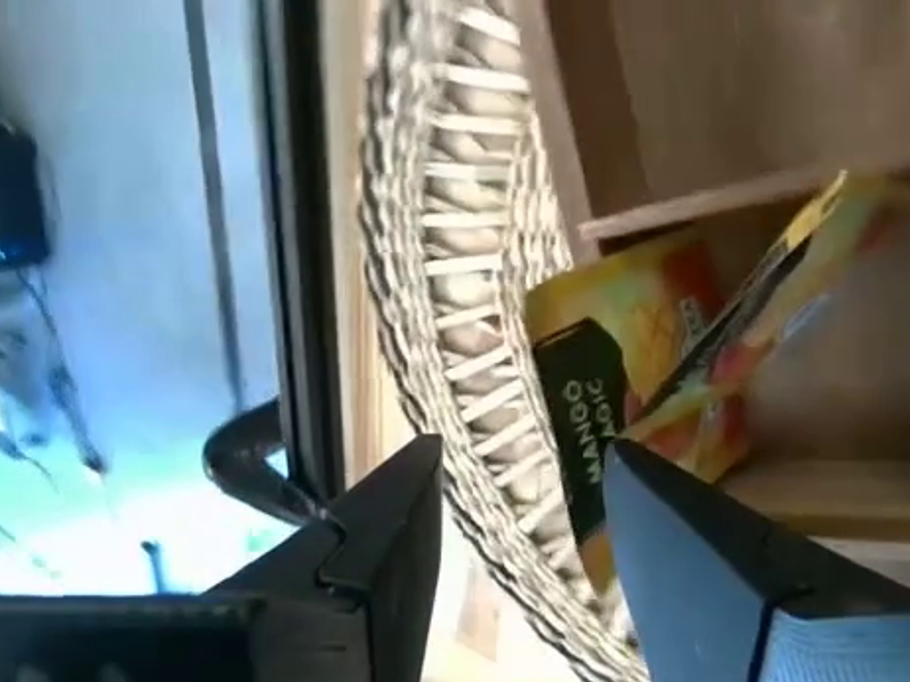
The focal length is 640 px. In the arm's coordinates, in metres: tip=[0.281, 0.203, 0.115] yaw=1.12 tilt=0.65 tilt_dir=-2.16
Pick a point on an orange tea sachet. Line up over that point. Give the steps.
Orange tea sachet: at (708, 338)
Where the gripper would land: (602, 429)
Gap right in the picture ~ 0.016 m
Gap up in the picture ~ 0.020 m
Picture right, in the arm's axes = (cos(yaw), sin(yaw)) = (cos(1.12), sin(1.12)) = (0.436, 0.900)
Picture up, in the arm's axes = (-sin(yaw), cos(yaw)) = (-0.900, 0.436)
Move = gap right * picture right + gap up * picture up = 0.016 * (0.436, 0.900) + 0.020 * (-0.900, 0.436) = (-0.011, 0.023) m
New position = tip + move = (0.281, 0.203) + (-0.011, 0.023) = (0.270, 0.226) m
Length of the move = sqrt((-0.011)**2 + 0.023**2) = 0.025 m
Already lined up (within 0.02 m)? 0.025 >= 0.02, so no
